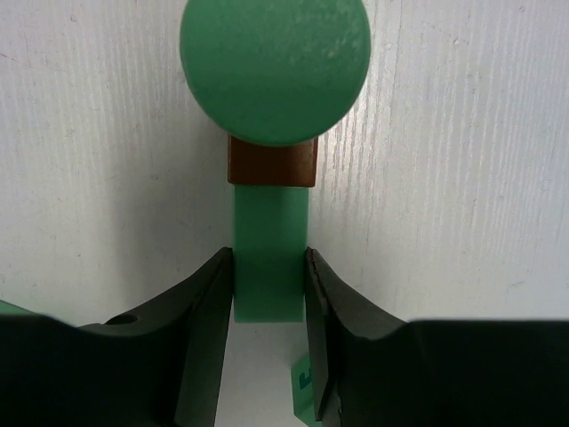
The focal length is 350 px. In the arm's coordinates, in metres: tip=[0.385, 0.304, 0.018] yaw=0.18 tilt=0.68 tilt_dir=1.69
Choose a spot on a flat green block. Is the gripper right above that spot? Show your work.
Flat green block: at (268, 222)
Spot straight below the gripper: (270, 257)
Error right in the picture: about -0.001 m
Error up in the picture: about 0.018 m
Picture right, in the arm's axes = (cos(yaw), sin(yaw)) = (cos(0.18), sin(0.18)) = (0.984, 0.179)
Picture up, in the arm's axes = (-sin(yaw), cos(yaw)) = (-0.179, 0.984)
Move = error right * picture right + error up * picture up = -0.001 * (0.984, 0.179) + 0.018 * (-0.179, 0.984) = (-0.004, 0.018) m
Goal = tip + move = (0.385, 0.304) + (-0.004, 0.018) = (0.381, 0.322) m
Length of the move = sqrt((-0.004)^2 + 0.018^2) = 0.018 m
Lined up (within 0.02 m)? 0.018 < 0.02, so yes
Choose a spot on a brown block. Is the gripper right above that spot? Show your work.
Brown block: at (272, 162)
Spot straight below the gripper: (270, 257)
Error right in the picture: about 0.000 m
Error up in the picture: about 0.042 m
Picture right, in the arm's axes = (cos(yaw), sin(yaw)) = (cos(0.18), sin(0.18)) = (0.984, 0.179)
Picture up, in the arm's axes = (-sin(yaw), cos(yaw)) = (-0.179, 0.984)
Move = error right * picture right + error up * picture up = 0.000 * (0.984, 0.179) + 0.042 * (-0.179, 0.984) = (-0.008, 0.041) m
Goal = tip + move = (0.385, 0.304) + (-0.008, 0.041) = (0.377, 0.345) m
Length of the move = sqrt((-0.008)^2 + 0.041^2) = 0.042 m
Lined up (within 0.02 m)? 0.042 >= 0.02, so no
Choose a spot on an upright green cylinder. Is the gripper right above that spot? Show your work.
Upright green cylinder: at (275, 67)
Spot straight below the gripper: (270, 257)
Error right in the picture: about -0.001 m
Error up in the picture: about 0.058 m
Picture right, in the arm's axes = (cos(yaw), sin(yaw)) = (cos(0.18), sin(0.18)) = (0.984, 0.179)
Picture up, in the arm's axes = (-sin(yaw), cos(yaw)) = (-0.179, 0.984)
Move = error right * picture right + error up * picture up = -0.001 * (0.984, 0.179) + 0.058 * (-0.179, 0.984) = (-0.011, 0.057) m
Goal = tip + move = (0.385, 0.304) + (-0.011, 0.057) = (0.374, 0.361) m
Length of the move = sqrt((-0.011)^2 + 0.057^2) = 0.058 m
Lined up (within 0.02 m)? 0.058 >= 0.02, so no
